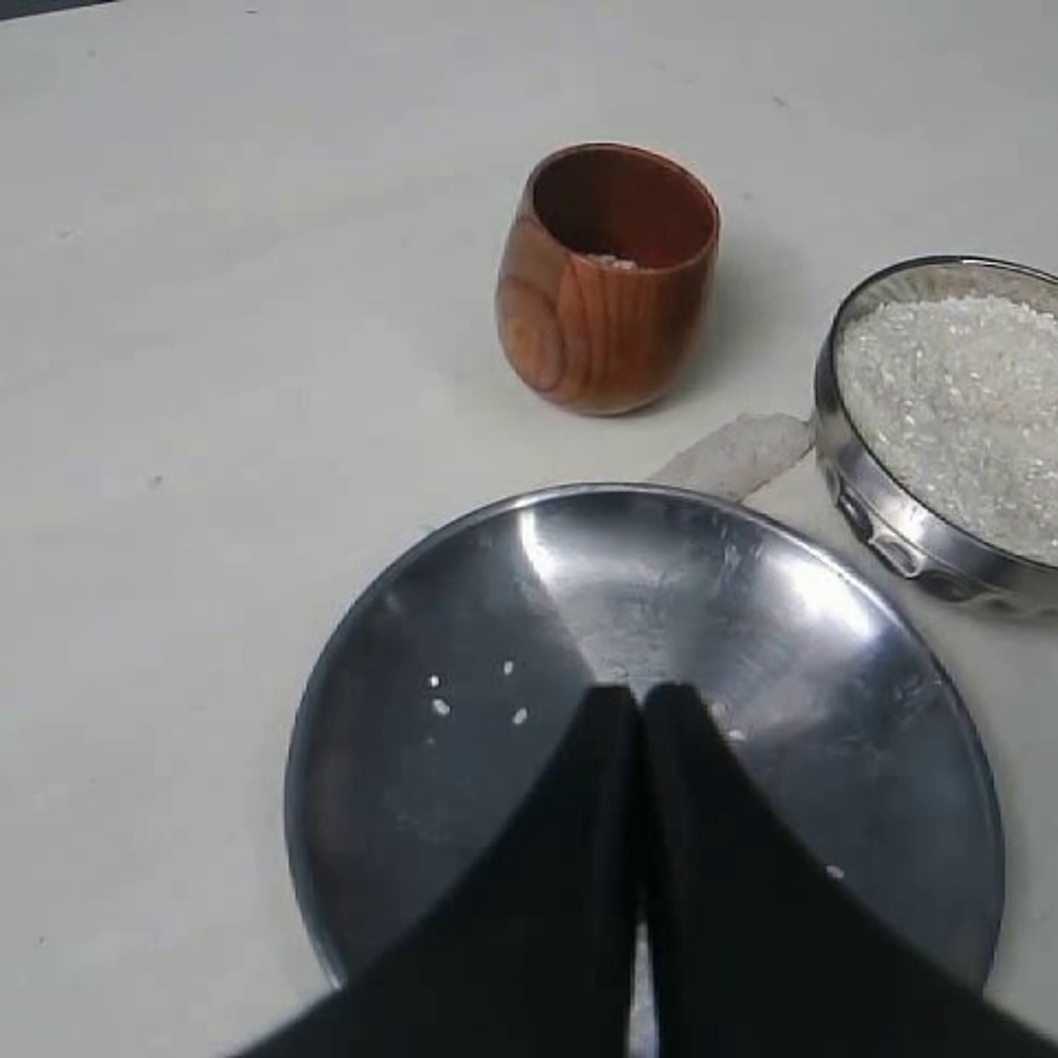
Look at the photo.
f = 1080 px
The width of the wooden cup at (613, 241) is 7 cm.
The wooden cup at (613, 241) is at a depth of 41 cm.
